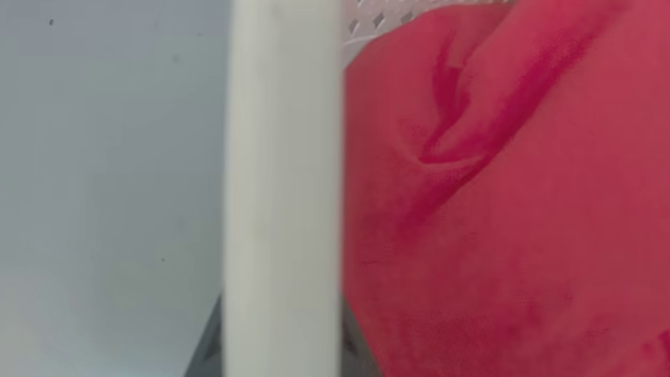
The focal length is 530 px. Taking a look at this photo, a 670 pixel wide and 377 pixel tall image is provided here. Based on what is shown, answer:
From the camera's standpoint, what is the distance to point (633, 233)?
129mm

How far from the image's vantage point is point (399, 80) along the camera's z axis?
6.30 inches

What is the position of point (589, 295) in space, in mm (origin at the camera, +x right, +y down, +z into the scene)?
(59, 25, 126)

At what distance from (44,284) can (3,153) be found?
5.2 cm

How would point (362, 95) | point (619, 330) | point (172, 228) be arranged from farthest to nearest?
point (172, 228), point (362, 95), point (619, 330)

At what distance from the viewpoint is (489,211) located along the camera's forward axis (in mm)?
133

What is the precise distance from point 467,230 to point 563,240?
2.2 centimetres

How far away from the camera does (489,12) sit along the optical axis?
17.2 cm

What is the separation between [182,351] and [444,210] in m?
0.116

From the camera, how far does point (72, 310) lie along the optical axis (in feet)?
0.604

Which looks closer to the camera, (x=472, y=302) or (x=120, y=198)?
(x=472, y=302)

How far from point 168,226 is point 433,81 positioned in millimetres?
111

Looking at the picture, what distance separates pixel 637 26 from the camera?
0.146 meters

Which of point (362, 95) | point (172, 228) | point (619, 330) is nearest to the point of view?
point (619, 330)

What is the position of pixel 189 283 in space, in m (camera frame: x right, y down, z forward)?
(-0.056, 0.037, 0.195)

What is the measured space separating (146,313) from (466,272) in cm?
12.2

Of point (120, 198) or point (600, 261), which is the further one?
point (120, 198)

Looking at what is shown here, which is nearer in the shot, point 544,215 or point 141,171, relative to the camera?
point 544,215

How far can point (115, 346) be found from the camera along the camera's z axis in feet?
0.610

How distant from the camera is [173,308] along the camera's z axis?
0.192m

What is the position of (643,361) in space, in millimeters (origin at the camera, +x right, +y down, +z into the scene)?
(74, 42, 129)

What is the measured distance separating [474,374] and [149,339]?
0.119 metres

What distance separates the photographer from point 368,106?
6.31 inches
